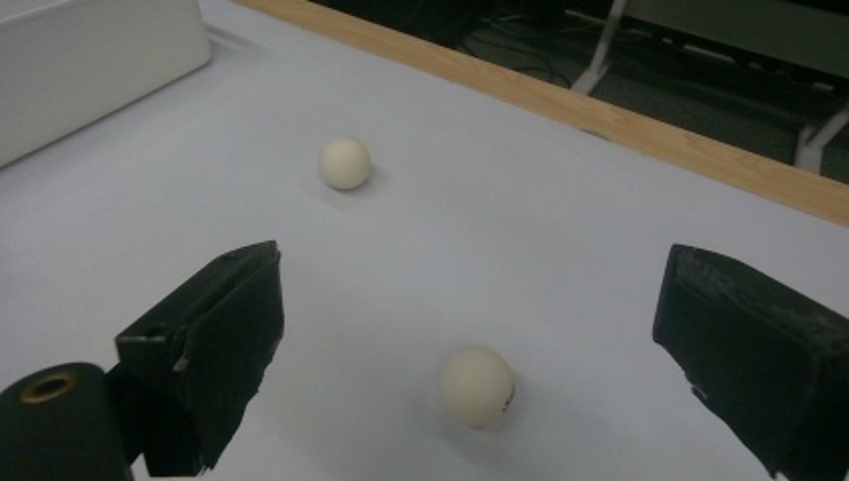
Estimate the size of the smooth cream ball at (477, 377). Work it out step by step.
True size ≈ 3.8 cm
Edges: (477, 347), (477, 425)
Size in the image = 425 - 347 = 78 px
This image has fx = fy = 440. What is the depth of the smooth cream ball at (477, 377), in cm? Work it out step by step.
Depth = focal length × true size / size in the image = 440 × 3.8 / 78 = 21.4 cm
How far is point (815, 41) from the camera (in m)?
1.378
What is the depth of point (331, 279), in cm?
28.8
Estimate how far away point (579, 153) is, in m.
0.390
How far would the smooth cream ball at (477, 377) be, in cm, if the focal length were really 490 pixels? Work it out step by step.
Depth = focal length × true size / size in the image = 490 × 3.8 / 78 = 23.9 cm
